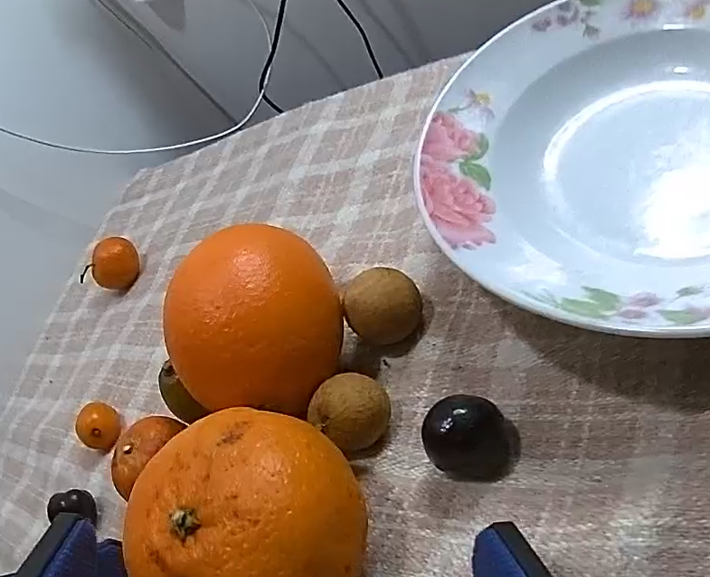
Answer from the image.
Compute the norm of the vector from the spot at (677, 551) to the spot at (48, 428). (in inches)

around 13.6 inches

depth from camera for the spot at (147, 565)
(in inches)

around 4.8 inches

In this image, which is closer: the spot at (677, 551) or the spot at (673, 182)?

the spot at (677, 551)

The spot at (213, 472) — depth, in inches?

around 5.0 inches

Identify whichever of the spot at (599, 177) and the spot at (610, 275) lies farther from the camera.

the spot at (599, 177)

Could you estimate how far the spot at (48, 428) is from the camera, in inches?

around 12.3 inches

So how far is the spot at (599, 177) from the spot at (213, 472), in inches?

around 6.3 inches

